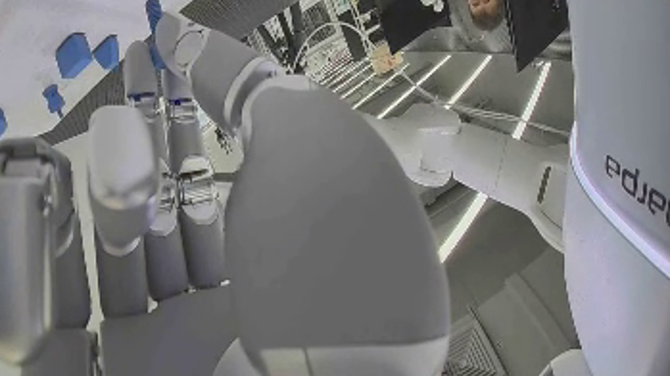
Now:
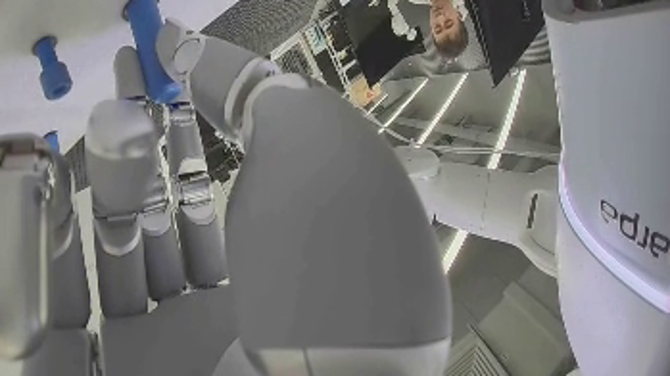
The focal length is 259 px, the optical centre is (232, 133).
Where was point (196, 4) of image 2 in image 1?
out of view
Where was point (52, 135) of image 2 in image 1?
[112, 38]
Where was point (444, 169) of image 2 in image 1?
[464, 130]
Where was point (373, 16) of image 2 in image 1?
out of view
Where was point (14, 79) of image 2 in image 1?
out of view
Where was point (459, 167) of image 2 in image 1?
[480, 130]
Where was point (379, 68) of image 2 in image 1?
[402, 36]
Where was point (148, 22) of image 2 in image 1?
moved
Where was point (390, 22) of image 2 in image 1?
out of view
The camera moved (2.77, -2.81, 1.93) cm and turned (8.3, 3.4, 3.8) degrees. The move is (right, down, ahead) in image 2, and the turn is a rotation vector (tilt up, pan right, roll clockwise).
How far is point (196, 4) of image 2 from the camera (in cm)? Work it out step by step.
Same point in image 1: out of view, so can't triangulate
Depth by eye ≈ 17.3 cm
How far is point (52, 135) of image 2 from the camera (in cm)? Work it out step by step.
Same point in image 1: (112, 38)
Lens distortion: too large to triangulate
Depth by eye ≈ 16.8 cm
